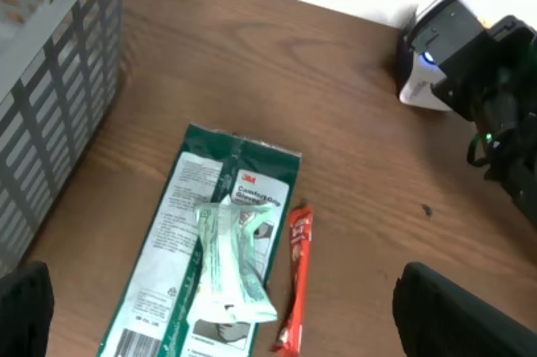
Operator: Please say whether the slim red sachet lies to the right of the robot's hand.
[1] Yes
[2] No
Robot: 1
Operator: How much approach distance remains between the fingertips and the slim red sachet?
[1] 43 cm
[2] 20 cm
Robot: 2
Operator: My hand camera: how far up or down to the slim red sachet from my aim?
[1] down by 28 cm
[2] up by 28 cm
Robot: 1
